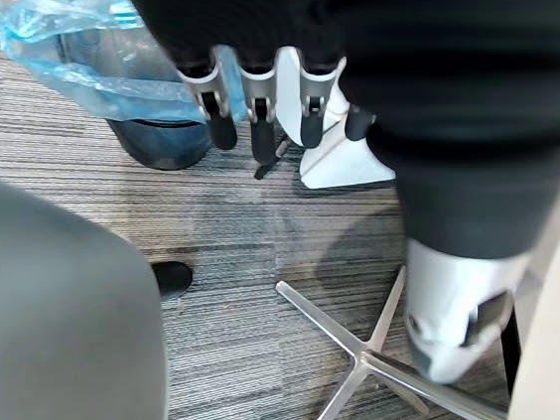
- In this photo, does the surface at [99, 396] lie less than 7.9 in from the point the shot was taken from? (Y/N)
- Y
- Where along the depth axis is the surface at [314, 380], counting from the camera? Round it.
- 62 cm
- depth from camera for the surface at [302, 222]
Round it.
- 67 cm
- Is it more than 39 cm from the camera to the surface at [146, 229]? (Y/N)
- Y
